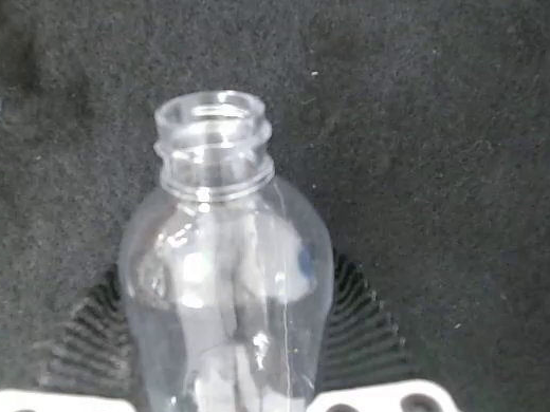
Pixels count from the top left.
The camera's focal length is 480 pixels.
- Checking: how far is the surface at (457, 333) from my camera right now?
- 0.149 m
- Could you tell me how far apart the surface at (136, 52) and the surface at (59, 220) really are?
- 0.052 m
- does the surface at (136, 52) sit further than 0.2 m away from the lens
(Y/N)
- N
